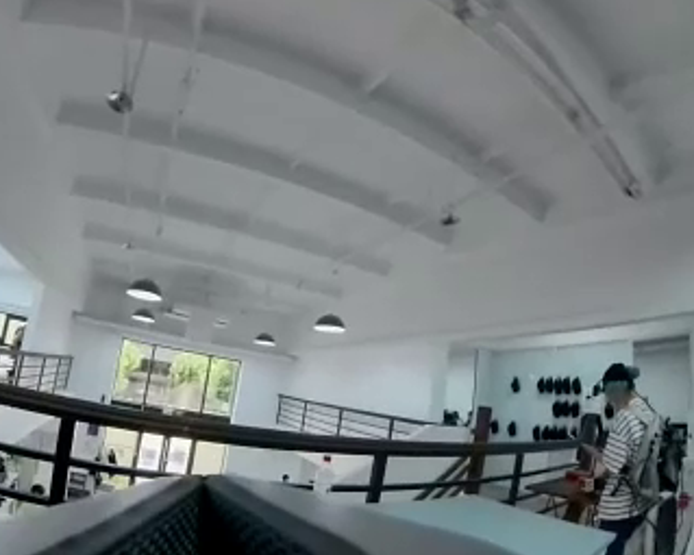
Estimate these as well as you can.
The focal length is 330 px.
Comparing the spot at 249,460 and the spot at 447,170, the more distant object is the spot at 249,460.
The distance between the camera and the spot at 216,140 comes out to 3.31 m.
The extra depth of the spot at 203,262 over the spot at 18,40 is 3.84 m.
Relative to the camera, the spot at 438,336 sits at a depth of 5.21 m.
